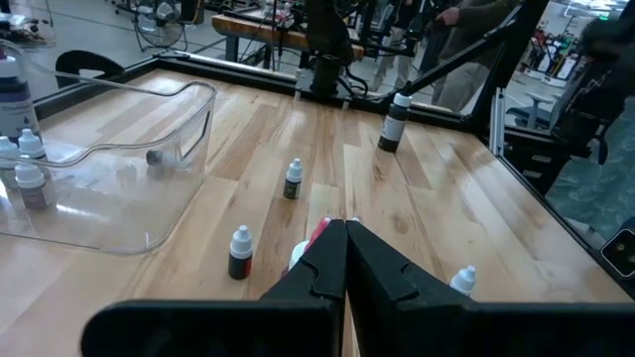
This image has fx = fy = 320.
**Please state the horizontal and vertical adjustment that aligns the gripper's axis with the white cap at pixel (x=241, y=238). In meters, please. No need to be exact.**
left by 0.07 m, down by 0.07 m

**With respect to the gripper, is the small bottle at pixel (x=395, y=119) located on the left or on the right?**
right

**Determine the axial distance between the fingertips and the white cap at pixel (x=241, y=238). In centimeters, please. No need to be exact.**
12 cm

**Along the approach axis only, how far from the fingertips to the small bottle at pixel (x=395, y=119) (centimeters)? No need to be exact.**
43 cm

